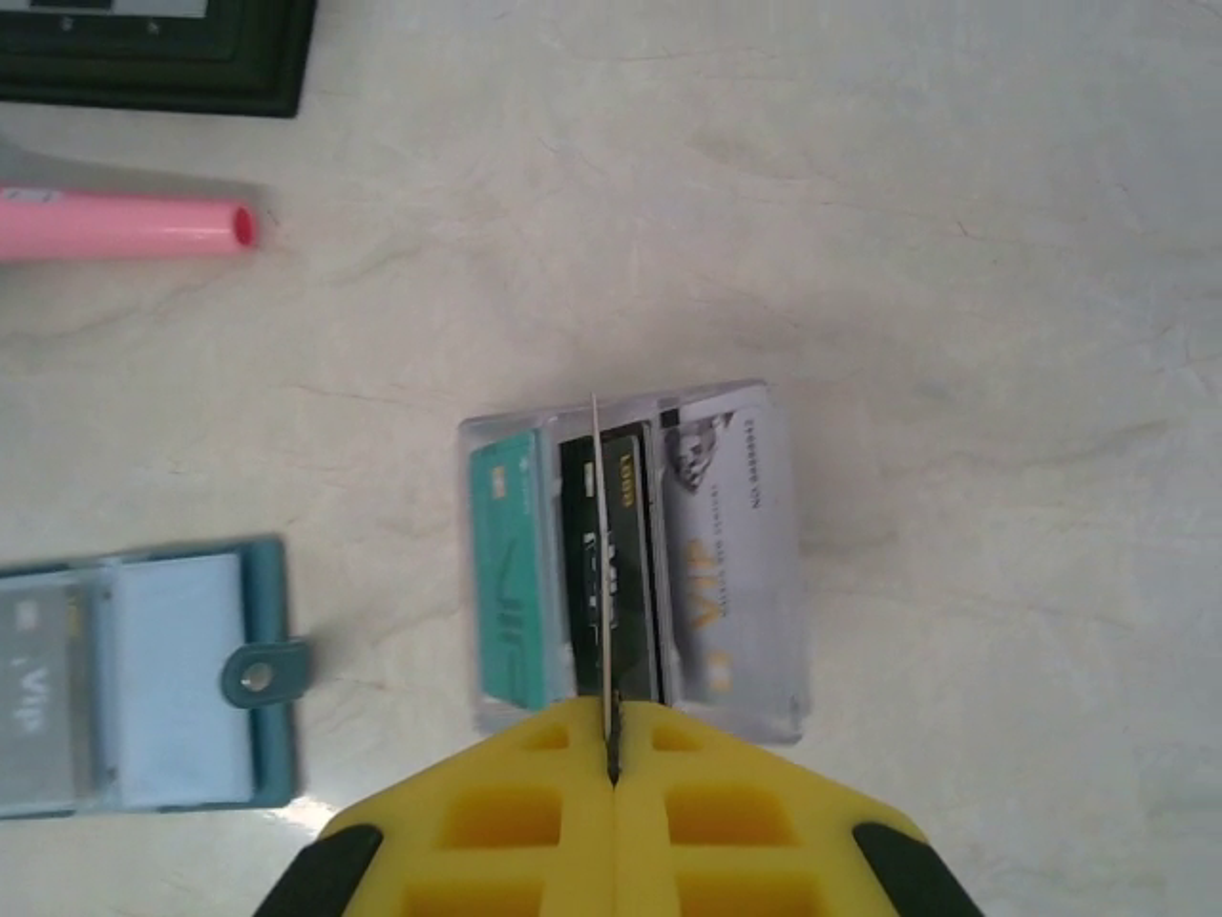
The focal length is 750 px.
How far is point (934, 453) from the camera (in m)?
0.26
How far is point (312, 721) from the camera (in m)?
0.29
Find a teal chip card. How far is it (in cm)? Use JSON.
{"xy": [506, 491], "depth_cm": 25.2}
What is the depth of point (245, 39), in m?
0.29
